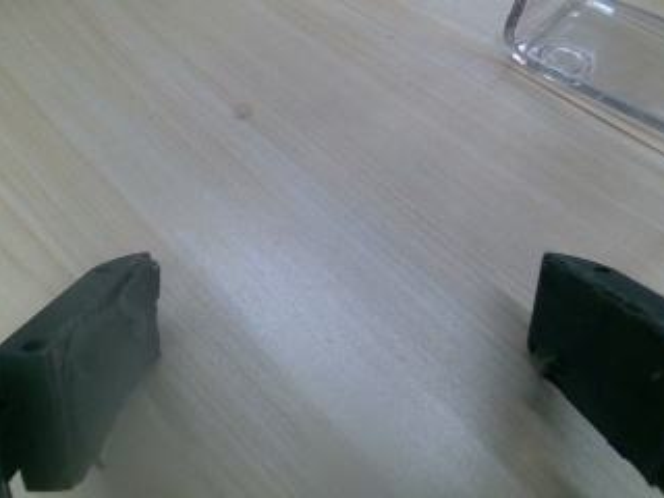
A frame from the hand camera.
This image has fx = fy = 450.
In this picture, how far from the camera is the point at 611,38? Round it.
0.15 m.
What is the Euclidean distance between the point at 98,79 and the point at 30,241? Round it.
0.06 m.
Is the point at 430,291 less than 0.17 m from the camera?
Yes.
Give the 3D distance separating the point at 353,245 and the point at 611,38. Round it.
0.12 m.
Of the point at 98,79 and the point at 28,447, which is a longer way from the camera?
The point at 98,79.
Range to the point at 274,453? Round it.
0.09 m.
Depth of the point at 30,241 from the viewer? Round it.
0.11 m.
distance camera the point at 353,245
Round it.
0.11 m.
